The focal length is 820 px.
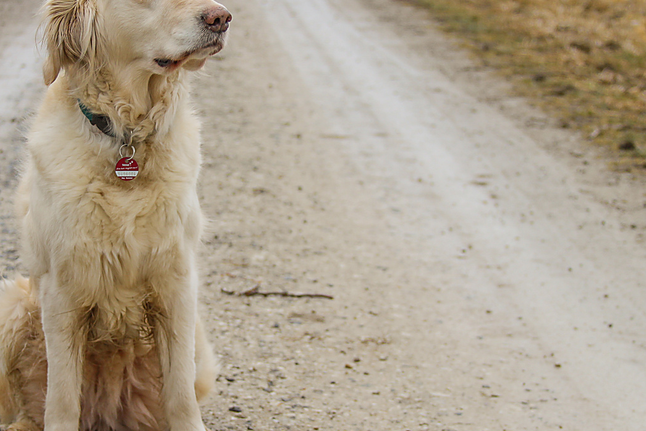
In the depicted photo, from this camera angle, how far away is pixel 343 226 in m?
5.99

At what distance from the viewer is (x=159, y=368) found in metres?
3.33

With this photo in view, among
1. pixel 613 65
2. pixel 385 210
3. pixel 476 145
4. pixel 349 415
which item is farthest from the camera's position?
pixel 613 65

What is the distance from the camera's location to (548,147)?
769 cm

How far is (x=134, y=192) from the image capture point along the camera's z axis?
116 inches

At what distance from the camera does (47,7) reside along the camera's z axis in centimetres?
302

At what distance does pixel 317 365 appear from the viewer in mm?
4270

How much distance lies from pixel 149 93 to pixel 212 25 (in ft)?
1.22

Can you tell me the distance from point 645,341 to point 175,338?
2.89m

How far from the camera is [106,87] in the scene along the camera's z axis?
303 centimetres

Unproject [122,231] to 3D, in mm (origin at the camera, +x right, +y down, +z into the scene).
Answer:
(-722, 58, 2920)

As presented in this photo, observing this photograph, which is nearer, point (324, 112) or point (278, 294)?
point (278, 294)

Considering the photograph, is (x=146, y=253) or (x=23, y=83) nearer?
(x=146, y=253)

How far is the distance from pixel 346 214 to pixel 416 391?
7.44ft

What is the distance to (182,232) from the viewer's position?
9.99 feet

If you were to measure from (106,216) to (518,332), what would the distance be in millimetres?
2731

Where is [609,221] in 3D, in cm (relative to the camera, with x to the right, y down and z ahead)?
(216, 4, 625)

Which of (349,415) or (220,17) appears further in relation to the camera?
(349,415)

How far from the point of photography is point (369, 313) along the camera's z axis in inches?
191

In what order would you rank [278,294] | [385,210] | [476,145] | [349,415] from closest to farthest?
[349,415]
[278,294]
[385,210]
[476,145]

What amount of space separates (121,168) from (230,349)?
1.67 meters

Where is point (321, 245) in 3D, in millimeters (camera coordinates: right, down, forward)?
(-10, 208, 5666)

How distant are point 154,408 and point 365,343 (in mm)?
1455
